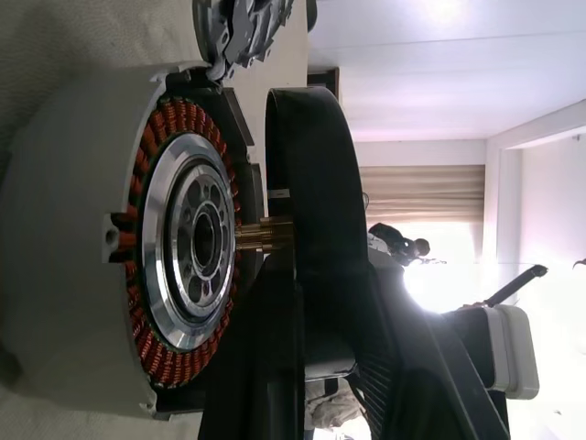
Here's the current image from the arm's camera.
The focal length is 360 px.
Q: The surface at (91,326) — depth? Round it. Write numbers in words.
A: Seven centimetres
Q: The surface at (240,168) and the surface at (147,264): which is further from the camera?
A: The surface at (240,168)
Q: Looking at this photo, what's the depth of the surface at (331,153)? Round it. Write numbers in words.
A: Eight centimetres
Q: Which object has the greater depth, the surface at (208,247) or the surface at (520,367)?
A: The surface at (520,367)
